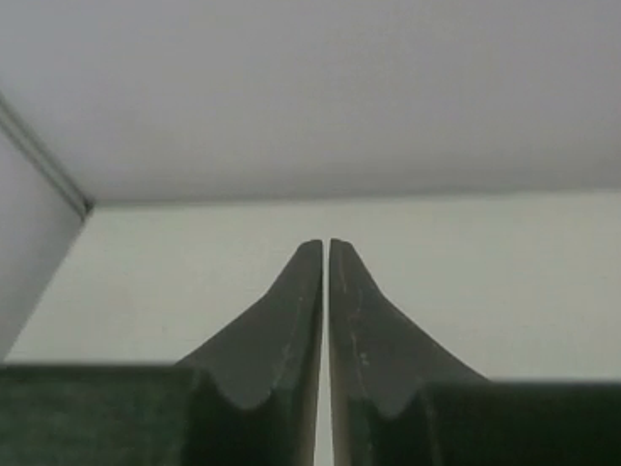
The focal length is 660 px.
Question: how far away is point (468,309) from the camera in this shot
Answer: about 78.1 cm

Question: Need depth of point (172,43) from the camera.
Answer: about 83.5 cm

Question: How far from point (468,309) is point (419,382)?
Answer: about 73.3 cm

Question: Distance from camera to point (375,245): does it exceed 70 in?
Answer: nope

